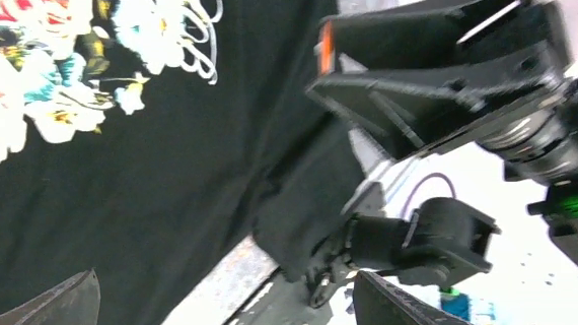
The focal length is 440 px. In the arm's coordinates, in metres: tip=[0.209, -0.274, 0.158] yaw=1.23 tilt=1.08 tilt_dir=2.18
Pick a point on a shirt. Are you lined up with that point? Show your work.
Shirt: pixel (98, 164)
Where the gripper would land if lowered straight down: (37, 246)
Error right in the image ≈ 0.040 m
Error up in the image ≈ 0.048 m
Image right, in the arm's axes = (cos(yaw), sin(yaw)) = (cos(1.23), sin(1.23)) = (0.334, 0.942)
Image up, in the arm's axes = (-sin(yaw), cos(yaw)) = (-0.942, 0.334)
Move = error right · image right + error up · image up = 0.040 · (0.334, 0.942) + 0.048 · (-0.942, 0.334) = (-0.032, 0.054) m
Target = tip + move = (0.209, -0.274) + (-0.032, 0.054) = (0.177, -0.220) m
Distance to move = √((-0.032)² + 0.054²) = 0.063 m
Lined up (within 0.02 m)? 0.063 ≥ 0.02, so no
